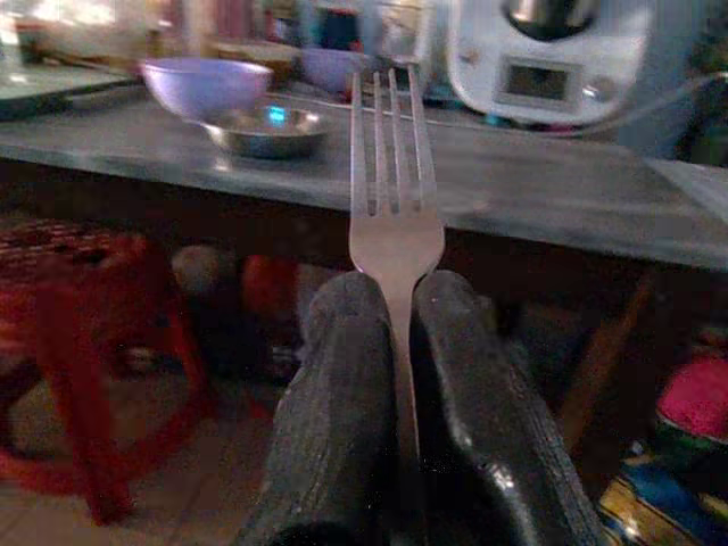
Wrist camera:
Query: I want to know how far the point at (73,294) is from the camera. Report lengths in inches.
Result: 25
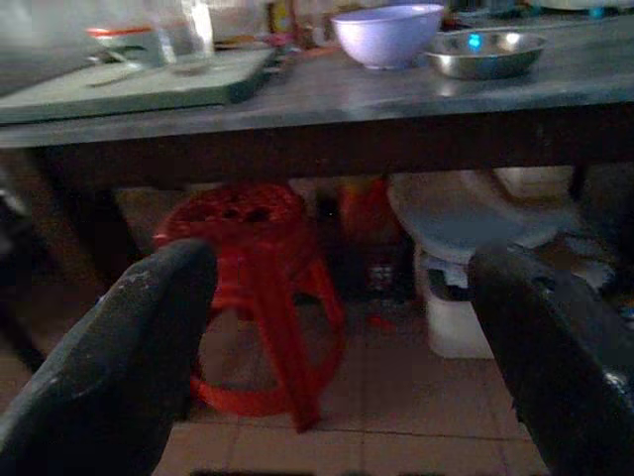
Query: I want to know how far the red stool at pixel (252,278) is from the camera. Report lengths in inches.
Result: 25
